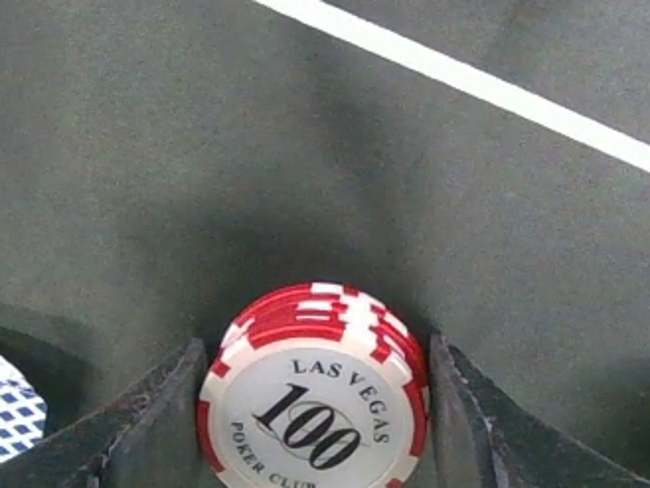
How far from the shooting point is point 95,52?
132mm

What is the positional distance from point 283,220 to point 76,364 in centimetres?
5.2

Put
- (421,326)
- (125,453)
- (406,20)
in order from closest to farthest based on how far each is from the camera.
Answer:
1. (125,453)
2. (406,20)
3. (421,326)

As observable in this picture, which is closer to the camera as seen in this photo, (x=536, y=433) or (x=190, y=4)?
(x=536, y=433)

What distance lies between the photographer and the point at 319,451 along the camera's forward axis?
0.449ft

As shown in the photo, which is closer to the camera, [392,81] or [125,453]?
[125,453]

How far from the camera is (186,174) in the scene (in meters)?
0.139

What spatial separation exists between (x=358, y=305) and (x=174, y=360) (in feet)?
0.112

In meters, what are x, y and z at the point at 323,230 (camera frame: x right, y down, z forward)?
(0.000, -0.002, 0.142)

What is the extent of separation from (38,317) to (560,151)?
0.336 ft

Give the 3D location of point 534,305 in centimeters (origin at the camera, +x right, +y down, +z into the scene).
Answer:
(4.0, 1.2, 14.5)

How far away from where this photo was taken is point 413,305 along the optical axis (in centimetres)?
14.6

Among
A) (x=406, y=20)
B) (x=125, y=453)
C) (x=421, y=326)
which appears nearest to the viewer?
(x=125, y=453)

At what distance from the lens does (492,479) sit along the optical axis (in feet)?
0.288

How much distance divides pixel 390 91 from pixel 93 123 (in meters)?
0.052

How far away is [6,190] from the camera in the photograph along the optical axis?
142 millimetres

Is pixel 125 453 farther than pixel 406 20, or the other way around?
pixel 406 20

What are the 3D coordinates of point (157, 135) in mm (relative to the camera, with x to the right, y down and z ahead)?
(-29, -19, 137)

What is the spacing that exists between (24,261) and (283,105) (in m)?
0.058

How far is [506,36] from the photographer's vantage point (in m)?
0.128

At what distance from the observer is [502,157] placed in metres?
0.135

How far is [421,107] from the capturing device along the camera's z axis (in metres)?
0.133

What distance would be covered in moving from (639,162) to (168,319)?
0.091 meters
